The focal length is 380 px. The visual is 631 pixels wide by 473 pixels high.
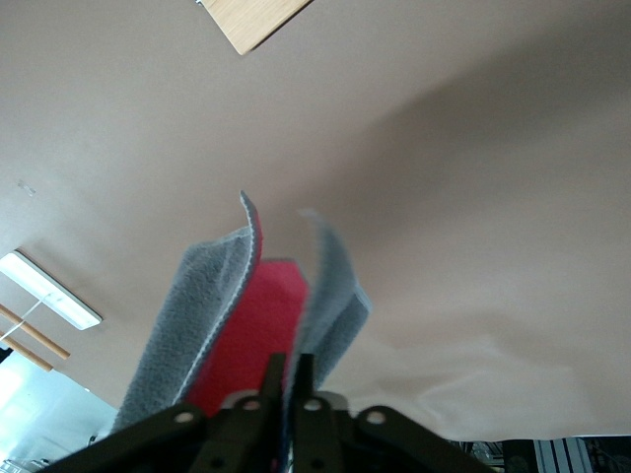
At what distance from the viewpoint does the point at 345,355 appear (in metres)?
0.735

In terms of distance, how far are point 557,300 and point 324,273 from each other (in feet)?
1.586

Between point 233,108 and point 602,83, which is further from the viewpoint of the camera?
point 233,108

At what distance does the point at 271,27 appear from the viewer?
0.388 meters

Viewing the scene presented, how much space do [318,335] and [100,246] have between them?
69.1cm

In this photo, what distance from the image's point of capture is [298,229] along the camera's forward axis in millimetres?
564

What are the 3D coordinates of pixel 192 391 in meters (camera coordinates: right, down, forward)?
(-0.051, 0.063, 0.154)

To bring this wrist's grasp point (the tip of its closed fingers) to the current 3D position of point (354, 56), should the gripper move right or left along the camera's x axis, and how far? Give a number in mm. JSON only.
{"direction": "right", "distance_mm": 49}

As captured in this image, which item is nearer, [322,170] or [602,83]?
[602,83]

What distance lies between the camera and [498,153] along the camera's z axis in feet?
1.376

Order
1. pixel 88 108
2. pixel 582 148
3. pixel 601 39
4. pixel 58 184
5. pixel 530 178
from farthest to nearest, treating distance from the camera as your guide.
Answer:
pixel 58 184 > pixel 88 108 > pixel 530 178 > pixel 582 148 > pixel 601 39

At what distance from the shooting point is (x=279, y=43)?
40.5 cm

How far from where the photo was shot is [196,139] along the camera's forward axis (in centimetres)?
50.9

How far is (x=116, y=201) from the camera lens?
0.626 metres

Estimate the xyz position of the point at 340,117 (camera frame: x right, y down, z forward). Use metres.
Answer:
(0.026, -0.139, 0.439)

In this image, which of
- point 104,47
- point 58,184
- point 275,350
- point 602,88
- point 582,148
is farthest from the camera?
point 58,184

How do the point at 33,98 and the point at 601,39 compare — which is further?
the point at 33,98

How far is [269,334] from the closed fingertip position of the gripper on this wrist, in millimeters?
26

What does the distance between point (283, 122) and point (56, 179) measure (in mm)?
431

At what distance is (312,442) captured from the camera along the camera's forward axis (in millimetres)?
93

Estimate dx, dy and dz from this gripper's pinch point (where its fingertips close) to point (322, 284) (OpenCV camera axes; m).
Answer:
(0.013, -0.039, 0.012)

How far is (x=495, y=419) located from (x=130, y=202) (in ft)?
2.591

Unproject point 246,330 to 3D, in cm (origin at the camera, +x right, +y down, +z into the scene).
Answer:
(-3.4, 4.4, 18.0)

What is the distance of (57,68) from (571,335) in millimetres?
808

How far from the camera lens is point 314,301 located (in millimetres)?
167

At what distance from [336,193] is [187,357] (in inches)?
14.36

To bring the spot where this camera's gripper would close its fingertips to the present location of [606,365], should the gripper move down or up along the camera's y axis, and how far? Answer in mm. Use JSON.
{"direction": "down", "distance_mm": 136}
